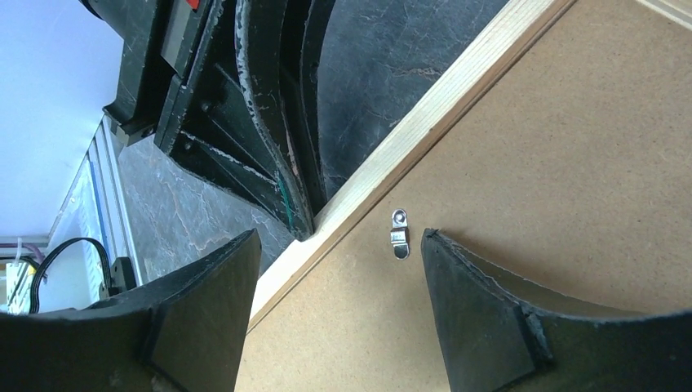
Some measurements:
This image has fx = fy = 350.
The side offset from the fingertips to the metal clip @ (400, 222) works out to 3 centimeters to the right.
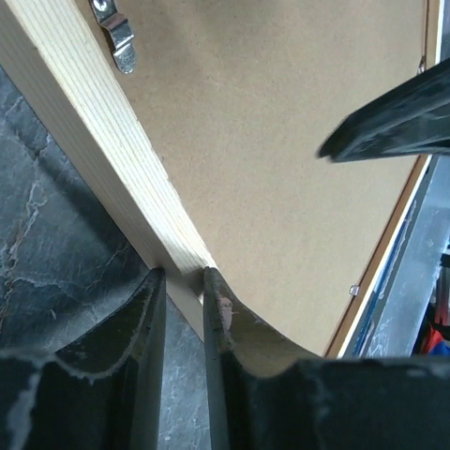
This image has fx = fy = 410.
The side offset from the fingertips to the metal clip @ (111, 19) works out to 2 centimeters to the left.
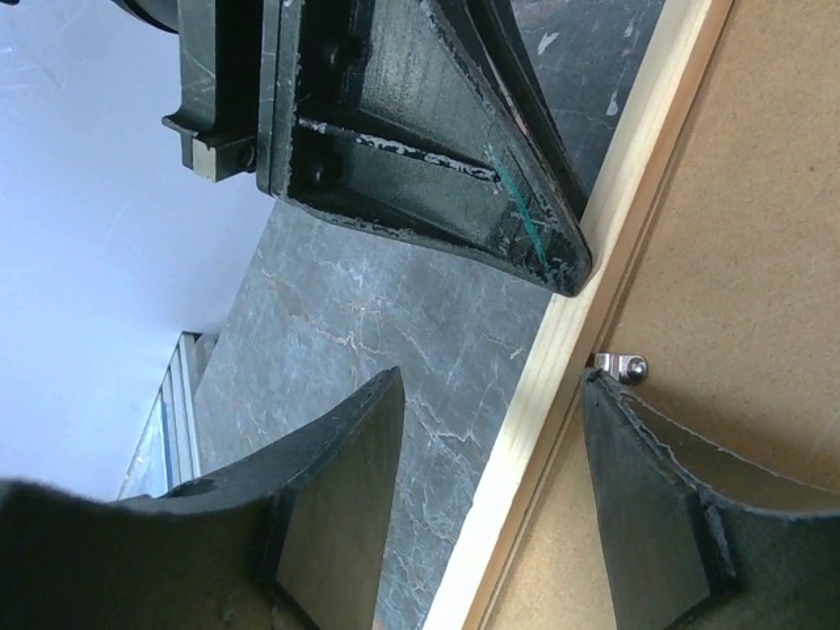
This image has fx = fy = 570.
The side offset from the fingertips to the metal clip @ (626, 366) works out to 3 centimeters to the right.
